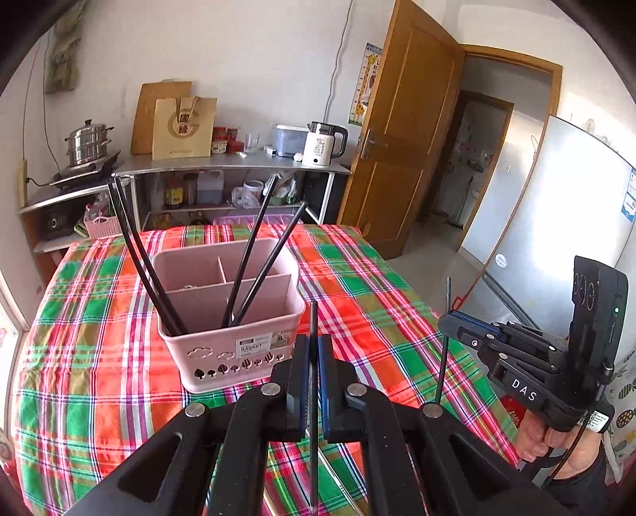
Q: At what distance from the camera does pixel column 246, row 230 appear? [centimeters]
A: 55.1
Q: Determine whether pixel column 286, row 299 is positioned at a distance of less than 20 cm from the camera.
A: No
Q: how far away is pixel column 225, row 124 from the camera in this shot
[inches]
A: 46.1
